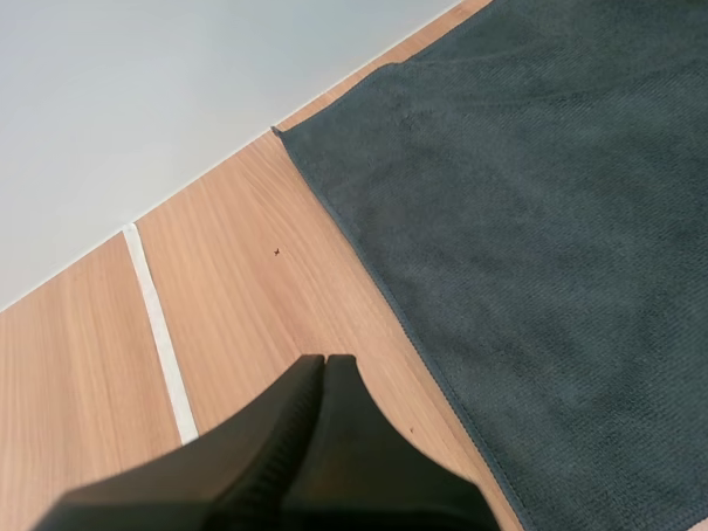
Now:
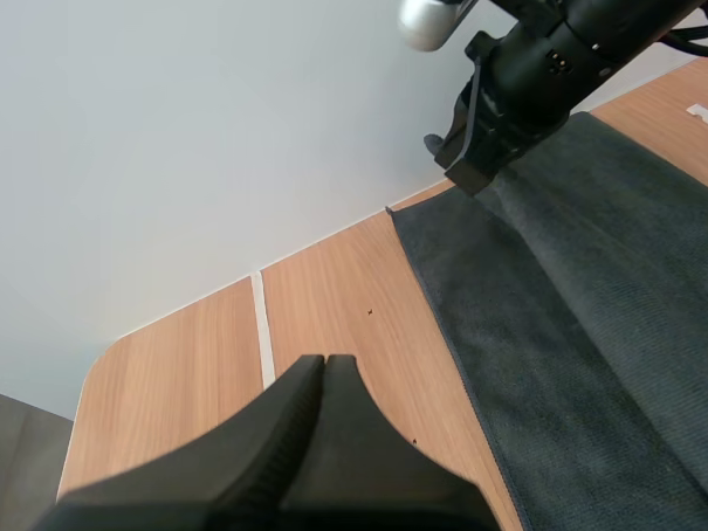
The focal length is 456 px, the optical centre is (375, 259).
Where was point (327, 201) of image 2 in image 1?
[200, 123]
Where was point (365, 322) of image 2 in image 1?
[273, 264]
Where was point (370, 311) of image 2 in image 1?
[276, 251]
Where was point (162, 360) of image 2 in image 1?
[22, 356]
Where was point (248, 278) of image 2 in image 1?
[121, 234]
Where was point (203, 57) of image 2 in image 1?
out of view
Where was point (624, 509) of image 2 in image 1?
[605, 439]
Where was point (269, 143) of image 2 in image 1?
[96, 45]
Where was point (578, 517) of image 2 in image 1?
[556, 458]
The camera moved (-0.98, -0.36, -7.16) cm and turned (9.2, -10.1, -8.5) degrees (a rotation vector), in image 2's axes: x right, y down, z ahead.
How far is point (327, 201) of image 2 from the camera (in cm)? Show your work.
Same point in image 1: (200, 123)
Lens distortion: small
Corrected for the turn = (200, 123) rotated by (-9.2, 10.1, 8.5) degrees = (306, 187)
Parallax in x = 306 - 327 = -21 px
Pixels from centre = 306 - 375 = -69 px
Depth = (focal length × move right - pixels from centre × move ahead) / parallax = (456 × (-0.98) - (-69) × (-7.16)) / (-21) = (-446.88 - 494.04) / (-21) = -940.92 / (-21) = 44.8 cm
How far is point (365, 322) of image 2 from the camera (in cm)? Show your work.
Same point in image 1: (273, 264)
Lens distortion: small
Corrected for the turn = (273, 264) rotated by (-9.2, 10.1, 8.5) degrees = (349, 328)
Parallax in x = 349 - 365 = -16 px
Pixels from centre = 349 - 375 = -26 px
Depth = (focal length × move right - pixels from centre × move ahead) / parallax = (456 × (-0.98) - (-26) × (-7.16)) / (-16) = (-446.88 - 186.16) / (-16) = -633.04 / (-16) = 39.6 cm
